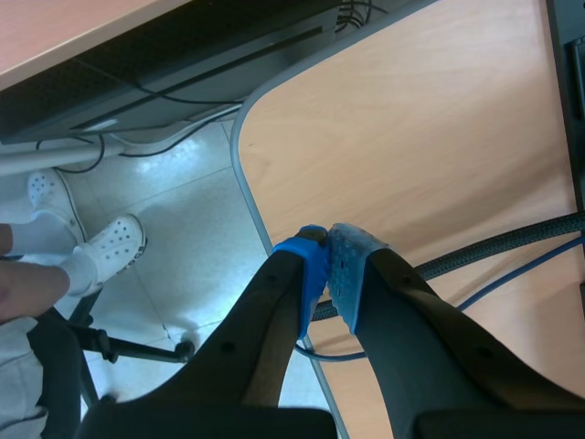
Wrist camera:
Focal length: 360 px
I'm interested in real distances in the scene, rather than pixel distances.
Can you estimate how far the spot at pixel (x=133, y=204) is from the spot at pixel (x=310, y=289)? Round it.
107 cm
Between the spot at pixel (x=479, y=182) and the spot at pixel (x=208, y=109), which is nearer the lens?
the spot at pixel (x=479, y=182)
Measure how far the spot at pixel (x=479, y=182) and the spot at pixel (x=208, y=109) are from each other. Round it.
81 cm
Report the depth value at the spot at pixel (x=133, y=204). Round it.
107 cm
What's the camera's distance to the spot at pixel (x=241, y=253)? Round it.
109 cm
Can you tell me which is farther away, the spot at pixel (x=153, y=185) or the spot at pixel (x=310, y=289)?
the spot at pixel (x=153, y=185)
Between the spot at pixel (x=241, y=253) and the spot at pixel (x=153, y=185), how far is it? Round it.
33 cm
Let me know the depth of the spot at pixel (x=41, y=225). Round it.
98 cm
